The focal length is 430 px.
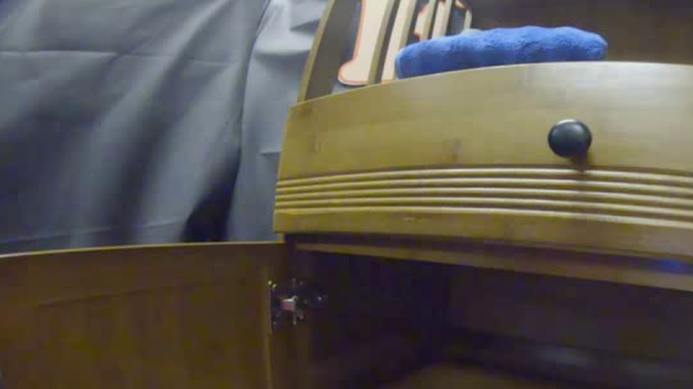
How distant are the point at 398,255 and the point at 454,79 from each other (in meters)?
0.142

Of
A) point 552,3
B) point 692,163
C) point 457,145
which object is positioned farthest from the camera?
point 552,3

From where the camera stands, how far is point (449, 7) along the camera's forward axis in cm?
64.6

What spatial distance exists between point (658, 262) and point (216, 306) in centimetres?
30.6

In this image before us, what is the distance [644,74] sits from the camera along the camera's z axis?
0.620 feet

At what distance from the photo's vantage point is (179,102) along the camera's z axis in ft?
2.289

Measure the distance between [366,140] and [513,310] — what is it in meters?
0.333

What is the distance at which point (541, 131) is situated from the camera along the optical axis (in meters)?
0.220

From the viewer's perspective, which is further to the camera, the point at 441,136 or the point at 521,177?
the point at 441,136

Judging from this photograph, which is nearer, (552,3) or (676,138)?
(676,138)

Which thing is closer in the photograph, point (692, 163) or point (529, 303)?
point (692, 163)

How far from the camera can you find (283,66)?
772 mm

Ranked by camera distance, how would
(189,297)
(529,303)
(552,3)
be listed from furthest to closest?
1. (552,3)
2. (529,303)
3. (189,297)

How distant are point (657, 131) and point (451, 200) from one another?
5.05 inches

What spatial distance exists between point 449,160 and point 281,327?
212 mm

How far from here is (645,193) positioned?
17.1cm

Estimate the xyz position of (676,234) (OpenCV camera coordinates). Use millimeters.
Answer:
(157, 13, 154)

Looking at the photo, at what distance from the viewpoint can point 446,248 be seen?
0.817 ft

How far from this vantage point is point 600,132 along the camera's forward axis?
0.197 meters

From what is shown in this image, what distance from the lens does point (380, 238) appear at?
28.3 centimetres

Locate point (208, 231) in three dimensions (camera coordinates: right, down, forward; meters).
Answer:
(-0.229, 0.054, 0.663)

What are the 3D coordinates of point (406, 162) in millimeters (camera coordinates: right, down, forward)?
(39, -24, 276)

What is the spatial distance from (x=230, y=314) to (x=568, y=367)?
39.0 centimetres
